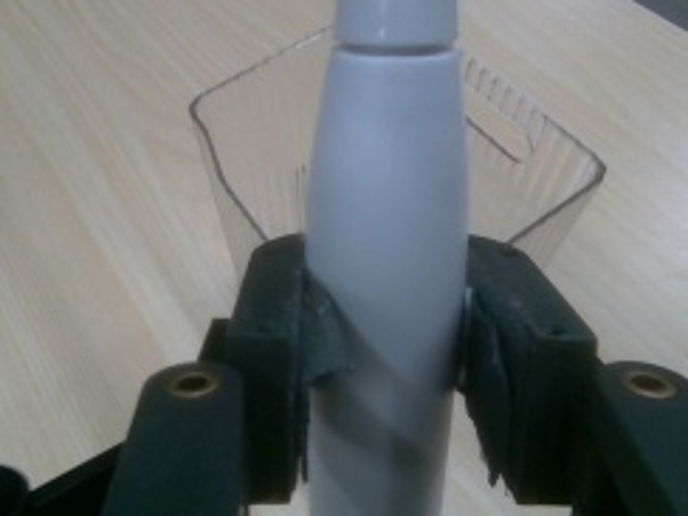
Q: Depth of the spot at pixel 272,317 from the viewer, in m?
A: 0.077
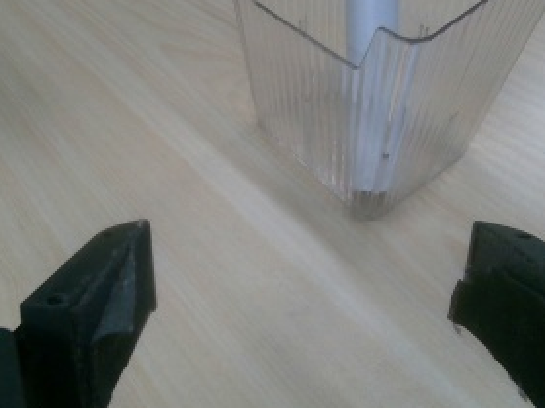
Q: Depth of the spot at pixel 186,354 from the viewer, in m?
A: 0.183
